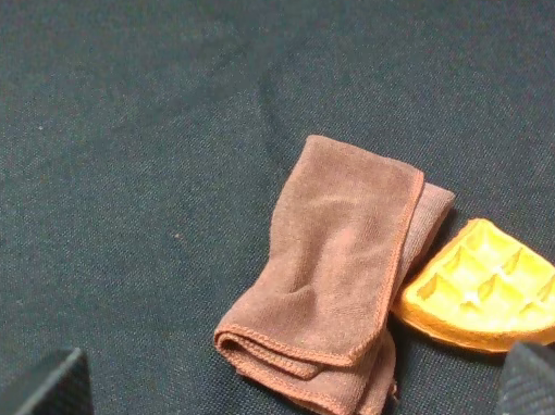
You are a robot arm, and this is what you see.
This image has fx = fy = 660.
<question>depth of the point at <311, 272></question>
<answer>The point at <311, 272> sits about 371 mm away.</answer>
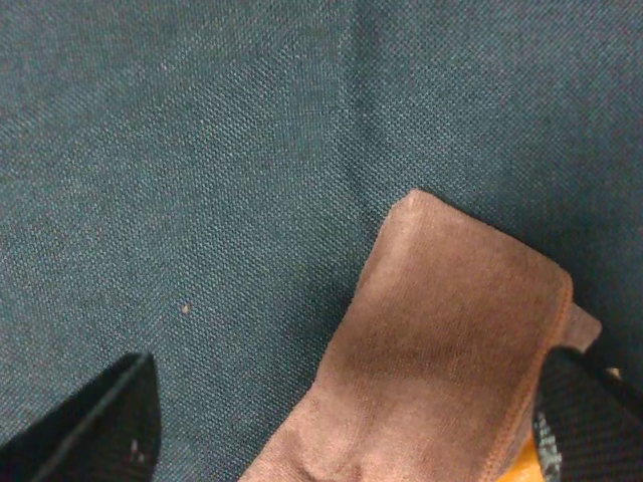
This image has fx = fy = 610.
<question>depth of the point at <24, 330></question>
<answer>The point at <24, 330> sits about 264 mm away.</answer>
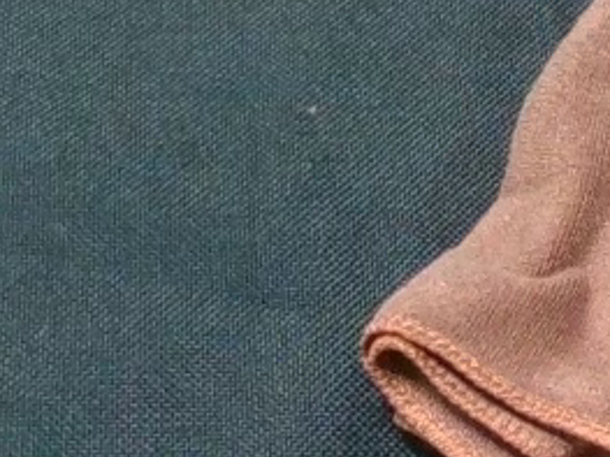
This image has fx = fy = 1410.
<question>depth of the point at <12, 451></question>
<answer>The point at <12, 451> sits about 373 mm away.</answer>
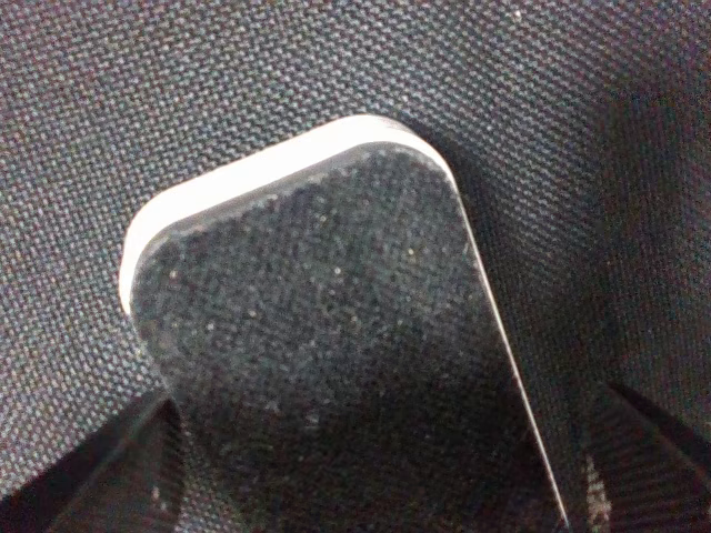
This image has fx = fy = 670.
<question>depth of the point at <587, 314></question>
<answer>The point at <587, 314> sits about 150 mm away.</answer>
